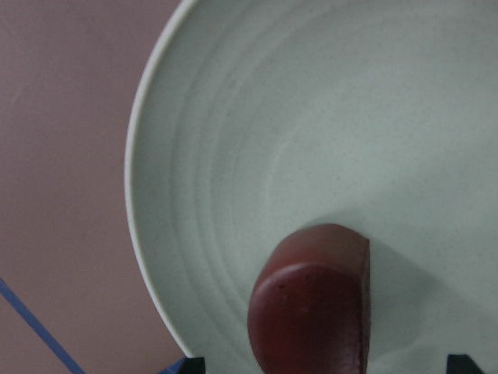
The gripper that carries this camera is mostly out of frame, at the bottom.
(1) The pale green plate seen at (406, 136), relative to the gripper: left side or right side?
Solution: right
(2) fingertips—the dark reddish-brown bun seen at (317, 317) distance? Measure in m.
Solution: 0.041
